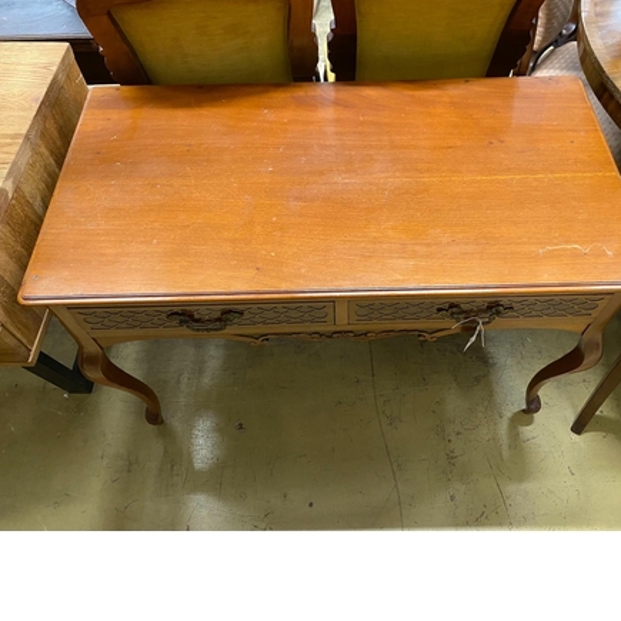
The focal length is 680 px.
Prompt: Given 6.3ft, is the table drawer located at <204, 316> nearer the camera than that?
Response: yes

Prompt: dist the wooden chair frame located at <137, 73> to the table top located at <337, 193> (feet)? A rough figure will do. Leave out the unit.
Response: 2

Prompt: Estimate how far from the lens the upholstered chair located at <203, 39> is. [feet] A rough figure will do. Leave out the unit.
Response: 5

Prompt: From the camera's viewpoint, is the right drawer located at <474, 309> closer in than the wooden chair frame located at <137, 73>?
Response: yes

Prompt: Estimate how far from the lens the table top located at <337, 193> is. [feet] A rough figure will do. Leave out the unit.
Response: 4

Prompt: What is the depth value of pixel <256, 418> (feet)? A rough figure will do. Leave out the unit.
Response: 5

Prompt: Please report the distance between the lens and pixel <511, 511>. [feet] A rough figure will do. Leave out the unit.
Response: 5

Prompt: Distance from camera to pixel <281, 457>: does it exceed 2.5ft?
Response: yes

